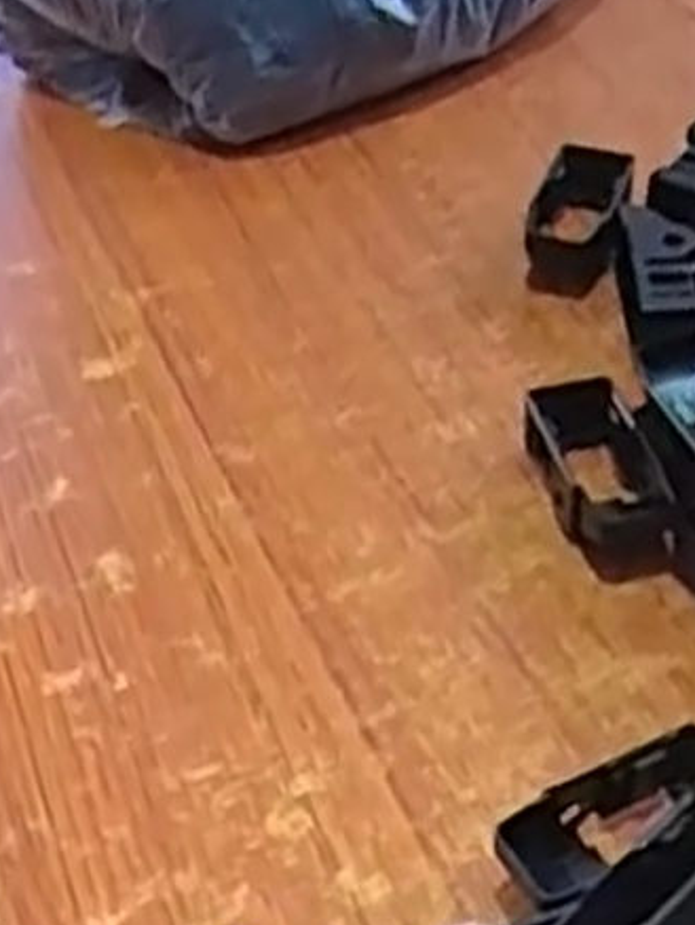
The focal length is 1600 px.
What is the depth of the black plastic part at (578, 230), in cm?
45.9
